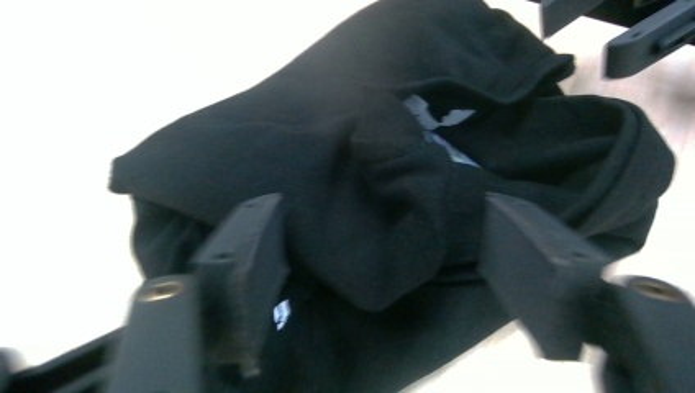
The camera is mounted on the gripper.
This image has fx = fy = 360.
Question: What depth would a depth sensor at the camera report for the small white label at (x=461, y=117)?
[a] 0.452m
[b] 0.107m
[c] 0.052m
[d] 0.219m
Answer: [d] 0.219m

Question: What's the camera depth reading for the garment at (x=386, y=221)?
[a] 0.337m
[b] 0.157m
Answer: [b] 0.157m

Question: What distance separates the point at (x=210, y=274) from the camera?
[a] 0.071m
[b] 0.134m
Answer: [a] 0.071m

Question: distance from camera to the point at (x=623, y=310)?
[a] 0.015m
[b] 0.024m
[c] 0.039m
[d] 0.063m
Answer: [d] 0.063m

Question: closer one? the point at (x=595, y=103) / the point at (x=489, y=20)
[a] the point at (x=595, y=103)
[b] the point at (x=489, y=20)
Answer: [a] the point at (x=595, y=103)

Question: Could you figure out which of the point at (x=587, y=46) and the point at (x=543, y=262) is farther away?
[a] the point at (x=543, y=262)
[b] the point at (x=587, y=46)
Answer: [b] the point at (x=587, y=46)

